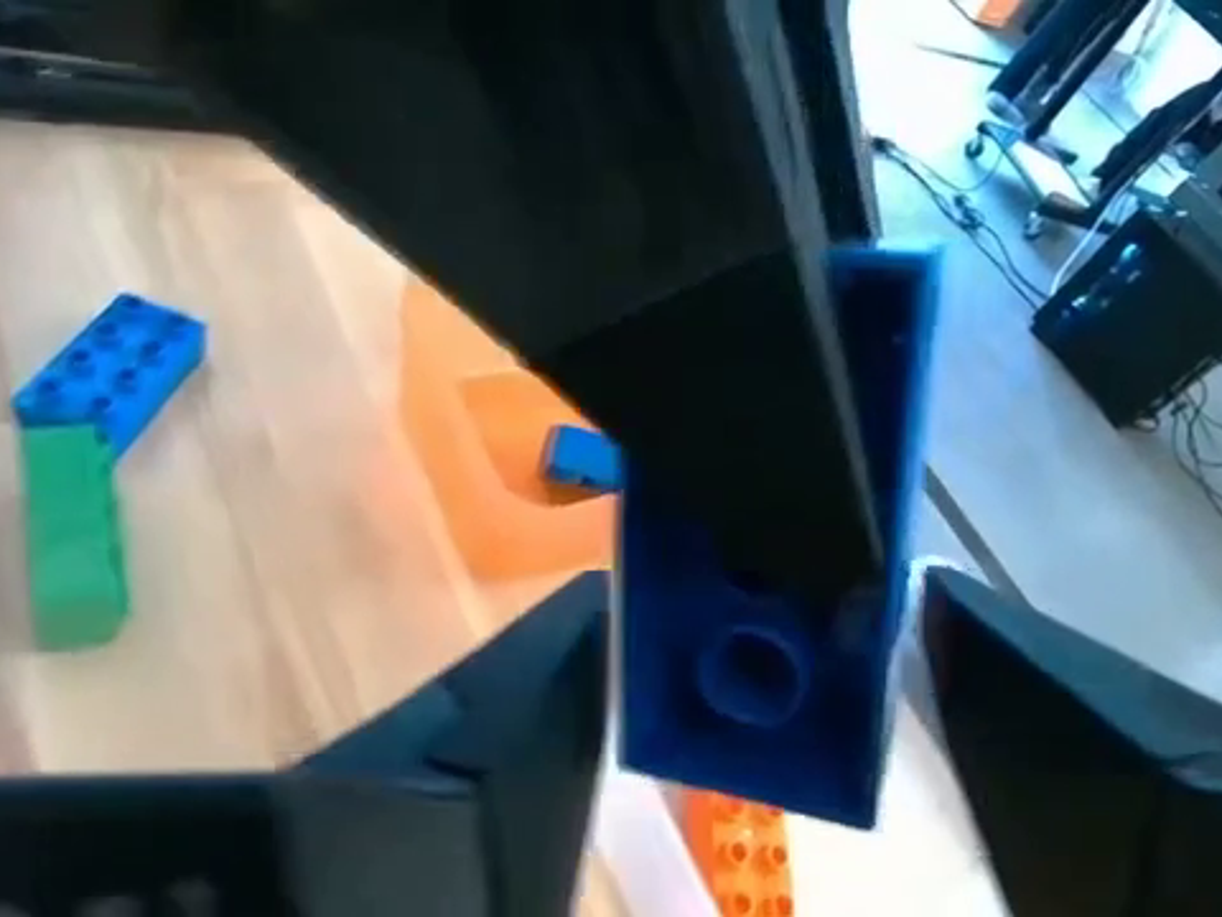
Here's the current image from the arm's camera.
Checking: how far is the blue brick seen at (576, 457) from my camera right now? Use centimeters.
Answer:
35.7 centimeters from the camera.
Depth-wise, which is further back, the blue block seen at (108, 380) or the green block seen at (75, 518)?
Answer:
The blue block lies farther out.
